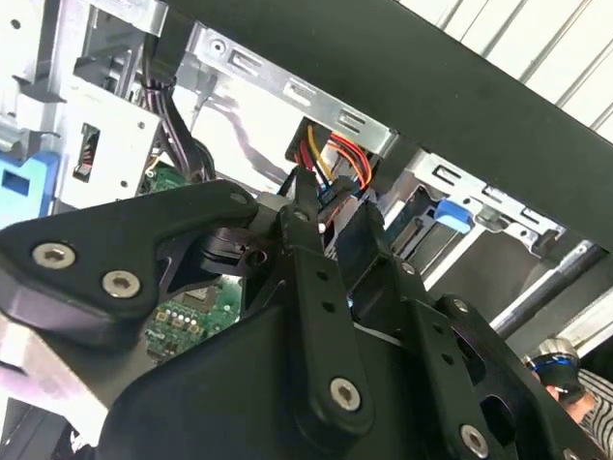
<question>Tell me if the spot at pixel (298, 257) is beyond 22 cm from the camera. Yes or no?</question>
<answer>No.</answer>
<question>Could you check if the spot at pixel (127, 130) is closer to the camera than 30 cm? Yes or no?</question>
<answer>Yes.</answer>
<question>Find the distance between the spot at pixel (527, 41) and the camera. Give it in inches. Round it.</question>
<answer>11 in.</answer>
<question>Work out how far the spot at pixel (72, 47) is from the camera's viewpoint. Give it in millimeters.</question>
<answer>144 mm.</answer>
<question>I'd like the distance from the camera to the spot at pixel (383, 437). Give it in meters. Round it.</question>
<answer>0.07 m.</answer>
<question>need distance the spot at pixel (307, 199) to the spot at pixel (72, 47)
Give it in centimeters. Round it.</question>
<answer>11 cm.</answer>
